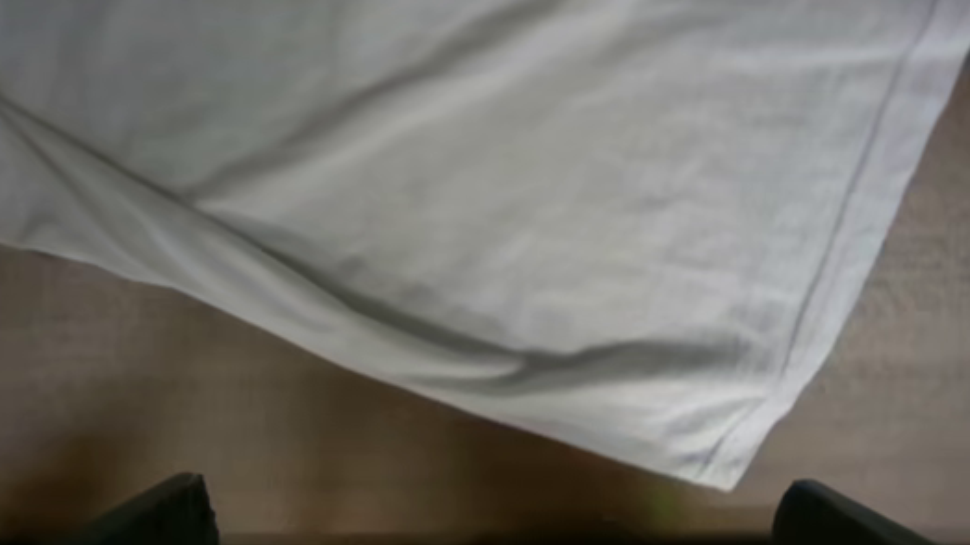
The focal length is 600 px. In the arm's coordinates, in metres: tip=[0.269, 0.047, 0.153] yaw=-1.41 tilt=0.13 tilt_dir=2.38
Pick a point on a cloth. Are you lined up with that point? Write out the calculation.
Cloth: pixel (525, 175)
Where the gripper would land: (539, 174)
Offset right in the picture: about -0.006 m
Offset up in the picture: about -0.001 m
Picture right, in the arm's axes = (cos(yaw), sin(yaw)) = (cos(-1.41), sin(-1.41)) = (0.160, -0.987)
Picture up, in the arm's axes = (-sin(yaw), cos(yaw)) = (0.987, 0.160)
Move = offset right * picture right + offset up * picture up = -0.006 * (0.160, -0.987) + (-0.001) * (0.987, 0.160) = (-0.002, 0.006) m
Target = tip + move = (0.269, 0.047) + (-0.002, 0.006) = (0.267, 0.053) m
Length of the move = sqrt((-0.002)^2 + 0.006^2) = 0.006 m
Lined up (within 0.02 m)? 0.006 < 0.02, so yes
